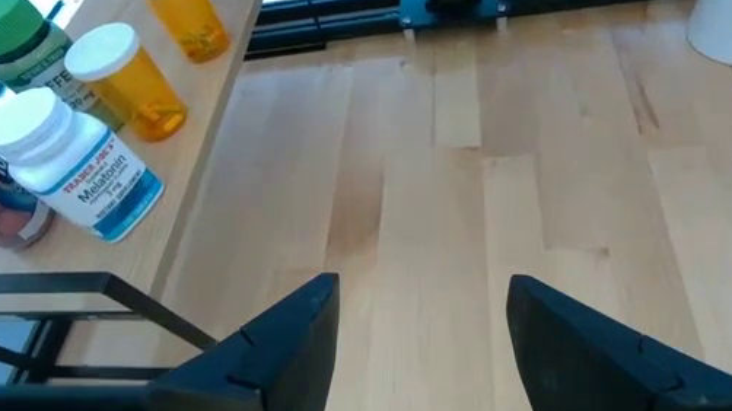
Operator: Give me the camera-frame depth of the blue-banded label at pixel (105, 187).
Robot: 26.1 centimeters.
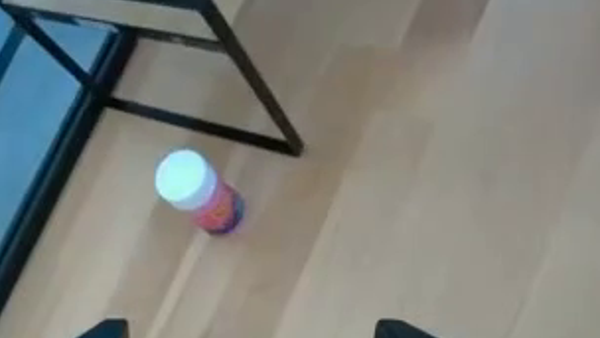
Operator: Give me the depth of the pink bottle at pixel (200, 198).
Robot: 42.9 centimeters.
